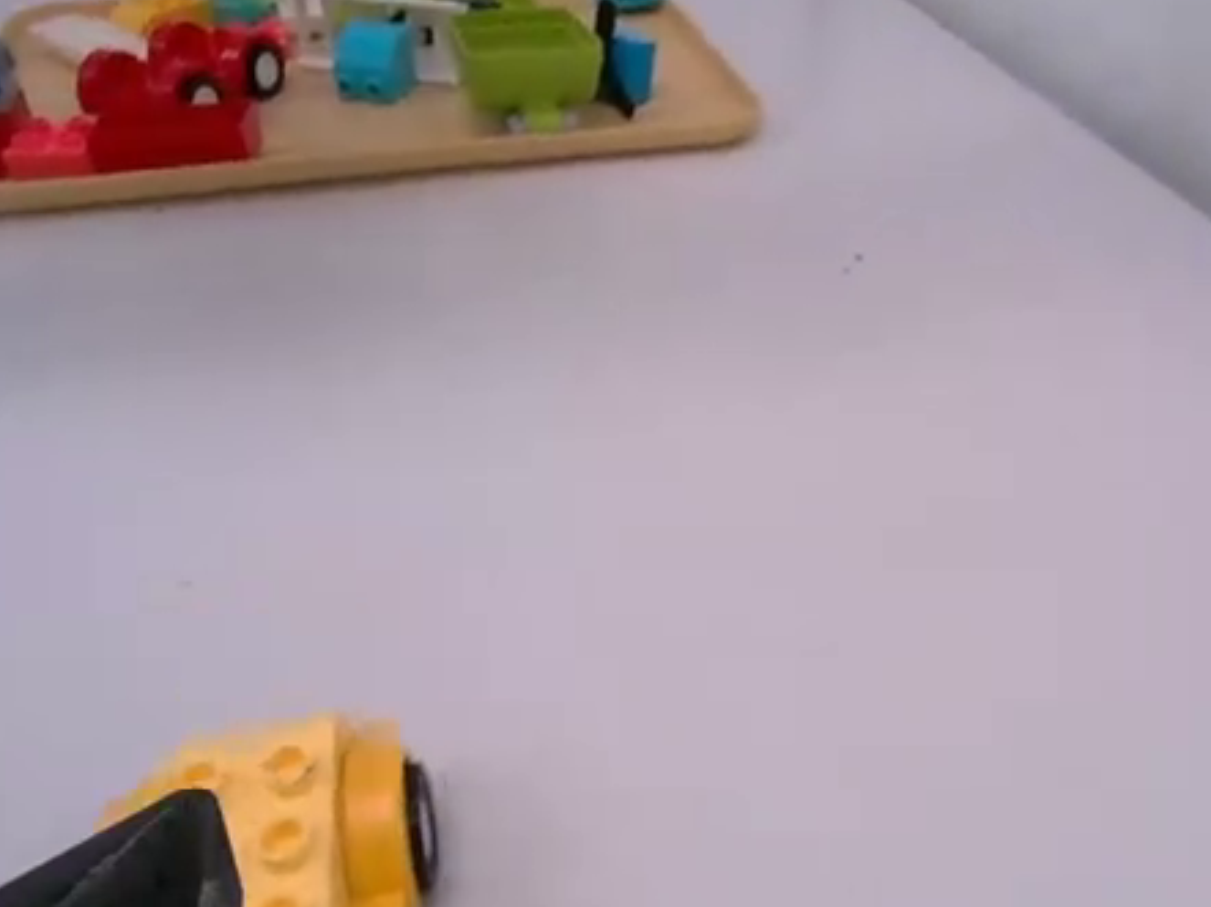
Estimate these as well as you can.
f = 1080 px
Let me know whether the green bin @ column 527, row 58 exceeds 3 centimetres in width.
Yes.
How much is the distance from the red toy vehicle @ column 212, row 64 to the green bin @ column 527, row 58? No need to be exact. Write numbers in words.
Sixteen centimetres.
